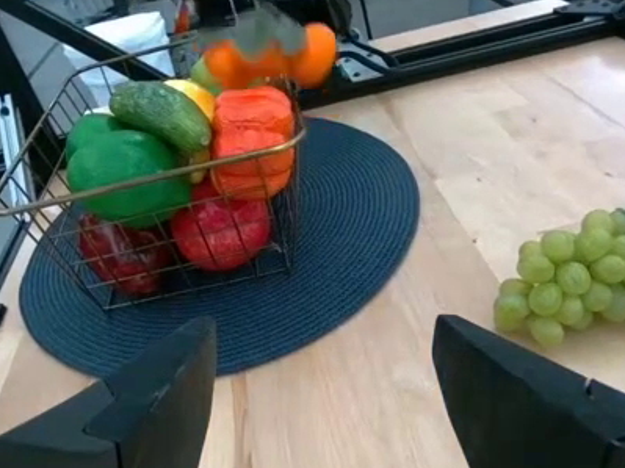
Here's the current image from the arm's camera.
Figure out whether the spot at (x=166, y=370) or the spot at (x=299, y=243) is nearer the camera.
The spot at (x=166, y=370).
Tell me the distance from the camera to the spot at (x=365, y=456).
About 11.0 inches from the camera.
Estimate the distance between the camera and the spot at (x=508, y=412).
Somewhere near 3.1 inches.
How much is the distance from the spot at (x=166, y=370) to the spot at (x=21, y=396)?
Roughly 13.5 inches in a straight line.
what is distance of the spot at (x=166, y=349) to the camera
Around 3.3 inches.
